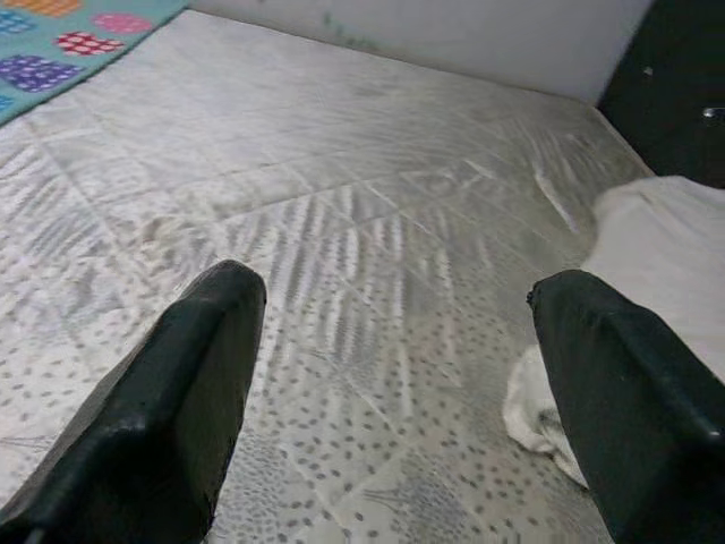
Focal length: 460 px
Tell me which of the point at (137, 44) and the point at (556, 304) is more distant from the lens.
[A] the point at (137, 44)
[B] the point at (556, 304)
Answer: A
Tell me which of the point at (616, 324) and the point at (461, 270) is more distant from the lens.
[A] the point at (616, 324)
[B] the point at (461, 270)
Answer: B
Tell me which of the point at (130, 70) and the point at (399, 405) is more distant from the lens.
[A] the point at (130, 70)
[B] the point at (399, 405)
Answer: A
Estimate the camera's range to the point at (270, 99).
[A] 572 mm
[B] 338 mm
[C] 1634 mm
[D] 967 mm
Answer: D
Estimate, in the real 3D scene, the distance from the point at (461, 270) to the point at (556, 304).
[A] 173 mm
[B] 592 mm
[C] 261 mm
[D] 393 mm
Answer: B
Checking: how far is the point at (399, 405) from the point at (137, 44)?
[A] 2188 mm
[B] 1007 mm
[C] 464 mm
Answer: B
